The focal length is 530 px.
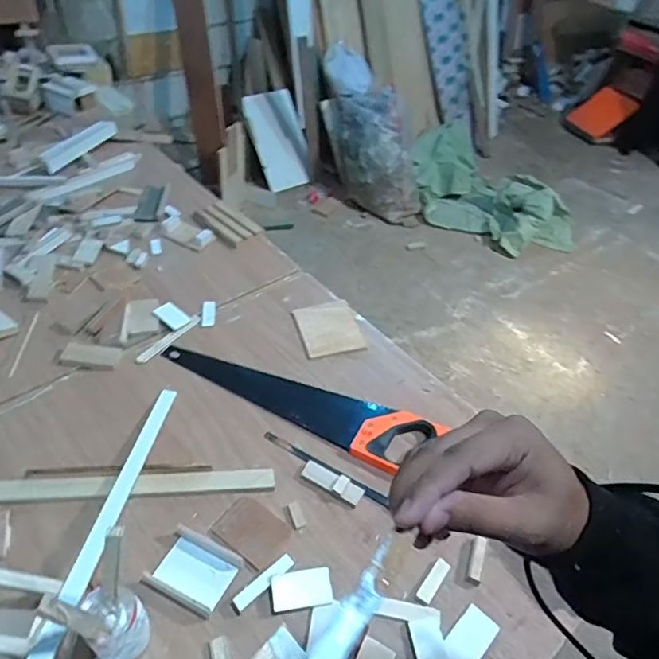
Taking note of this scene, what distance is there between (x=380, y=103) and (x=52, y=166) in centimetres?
176.6

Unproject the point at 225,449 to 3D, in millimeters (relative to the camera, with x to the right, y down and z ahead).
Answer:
(-166, 191, 840)

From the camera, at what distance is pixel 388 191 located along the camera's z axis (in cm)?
276.7

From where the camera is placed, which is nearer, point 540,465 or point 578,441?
point 540,465

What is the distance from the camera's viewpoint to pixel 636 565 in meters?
0.303

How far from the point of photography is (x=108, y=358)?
0.938 metres

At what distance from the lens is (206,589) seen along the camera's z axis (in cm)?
66.1

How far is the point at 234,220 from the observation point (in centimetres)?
126.9

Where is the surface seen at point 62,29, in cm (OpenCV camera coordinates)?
(-115.7, -130.2, 228.1)

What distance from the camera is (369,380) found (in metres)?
0.961

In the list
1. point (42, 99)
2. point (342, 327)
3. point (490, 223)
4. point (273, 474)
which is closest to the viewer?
point (273, 474)

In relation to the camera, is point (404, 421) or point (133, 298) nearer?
point (404, 421)

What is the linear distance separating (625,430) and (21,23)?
9.085ft

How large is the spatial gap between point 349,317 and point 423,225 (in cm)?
178.1

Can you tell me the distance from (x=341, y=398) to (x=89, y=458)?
1.341ft

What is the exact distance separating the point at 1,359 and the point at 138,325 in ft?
0.771

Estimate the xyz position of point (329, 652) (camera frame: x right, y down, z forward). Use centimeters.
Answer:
(0.0, 13.8, 22.4)

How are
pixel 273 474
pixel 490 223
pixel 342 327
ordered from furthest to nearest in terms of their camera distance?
pixel 490 223 > pixel 342 327 > pixel 273 474

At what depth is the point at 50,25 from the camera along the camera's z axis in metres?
2.219

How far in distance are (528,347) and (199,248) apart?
56.98 inches

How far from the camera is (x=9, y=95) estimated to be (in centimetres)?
166.2

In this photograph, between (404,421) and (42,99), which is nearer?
(404,421)

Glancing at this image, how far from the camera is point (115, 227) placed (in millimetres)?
1241
